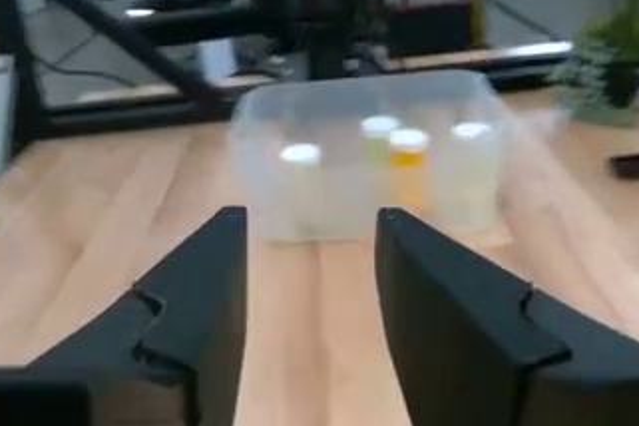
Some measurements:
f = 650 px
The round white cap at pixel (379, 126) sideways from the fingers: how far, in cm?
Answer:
Probably 8.0 centimetres right.
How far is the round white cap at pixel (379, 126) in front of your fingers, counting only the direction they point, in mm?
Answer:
366 millimetres from the fingertips.
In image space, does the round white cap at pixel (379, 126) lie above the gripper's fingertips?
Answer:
Yes.
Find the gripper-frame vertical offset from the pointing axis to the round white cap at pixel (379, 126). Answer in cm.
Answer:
Move the gripper 12.1 centimetres down.
